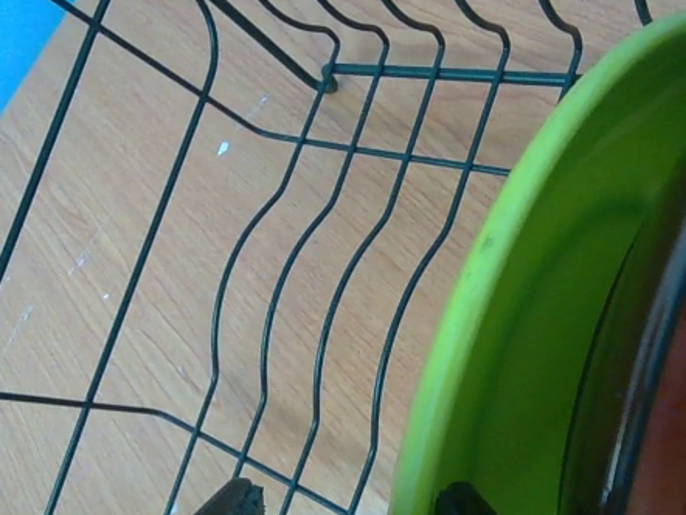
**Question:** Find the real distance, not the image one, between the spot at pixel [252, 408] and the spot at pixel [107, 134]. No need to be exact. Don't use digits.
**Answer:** Two hundred thirteen millimetres

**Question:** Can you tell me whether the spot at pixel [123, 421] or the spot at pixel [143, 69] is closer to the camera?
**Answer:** The spot at pixel [123, 421]

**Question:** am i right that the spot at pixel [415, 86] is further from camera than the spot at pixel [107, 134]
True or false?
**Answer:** False

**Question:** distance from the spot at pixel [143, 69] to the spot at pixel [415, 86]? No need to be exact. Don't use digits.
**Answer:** One hundred ninety-six millimetres

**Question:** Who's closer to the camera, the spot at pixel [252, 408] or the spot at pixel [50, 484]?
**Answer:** The spot at pixel [252, 408]

